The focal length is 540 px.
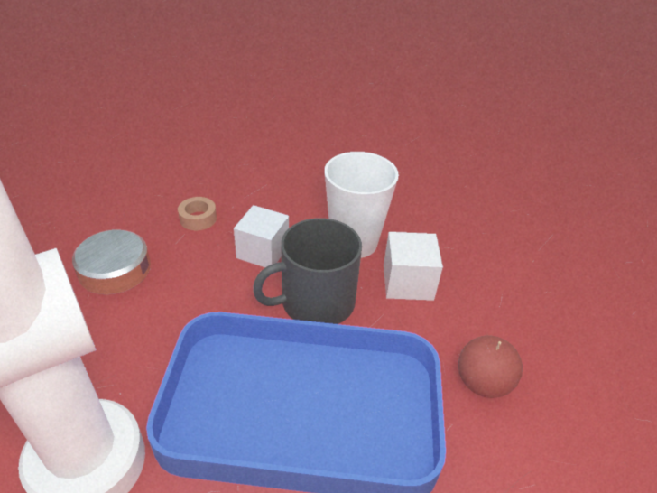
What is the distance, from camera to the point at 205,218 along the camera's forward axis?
0.722 metres

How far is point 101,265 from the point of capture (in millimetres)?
623

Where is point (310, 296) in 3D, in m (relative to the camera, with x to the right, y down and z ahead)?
(-0.019, 0.054, 0.581)

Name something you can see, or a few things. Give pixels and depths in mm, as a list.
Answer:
- tray (301, 408): 534 mm
- cube (411, 265): 615 mm
- cup (360, 205): 631 mm

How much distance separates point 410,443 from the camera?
51.2cm

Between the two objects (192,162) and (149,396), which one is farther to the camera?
(192,162)

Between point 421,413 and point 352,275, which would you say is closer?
point 421,413

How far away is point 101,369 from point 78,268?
0.130 meters

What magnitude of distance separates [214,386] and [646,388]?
45.4 cm

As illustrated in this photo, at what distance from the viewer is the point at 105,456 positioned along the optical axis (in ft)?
1.480

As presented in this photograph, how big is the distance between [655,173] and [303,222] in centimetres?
62.8

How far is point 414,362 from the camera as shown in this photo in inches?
22.89

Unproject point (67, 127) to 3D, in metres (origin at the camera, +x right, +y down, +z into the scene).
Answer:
(-0.440, -0.200, 0.909)

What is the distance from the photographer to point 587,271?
705 mm

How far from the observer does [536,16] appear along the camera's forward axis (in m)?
1.413

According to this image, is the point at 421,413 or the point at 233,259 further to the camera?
the point at 233,259

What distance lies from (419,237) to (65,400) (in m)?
0.417

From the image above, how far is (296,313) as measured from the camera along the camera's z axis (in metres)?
0.610
